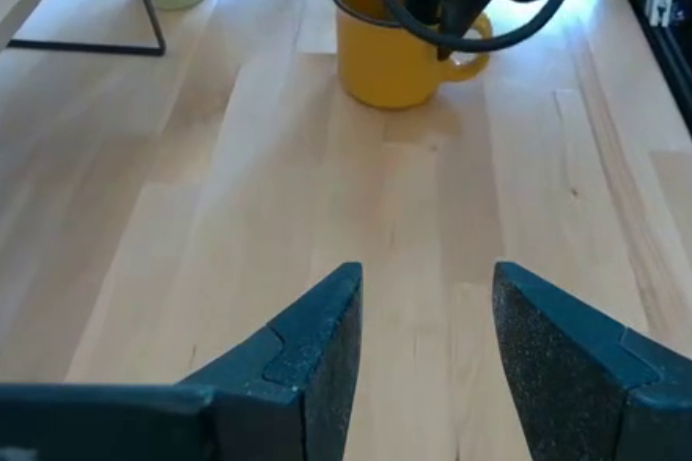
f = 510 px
How far are the tips of the gripper jaws from the amber-yellow mug located at (393, 71)?

The distance separating the amber-yellow mug located at (393, 71) from the fingertips is 346 millimetres.

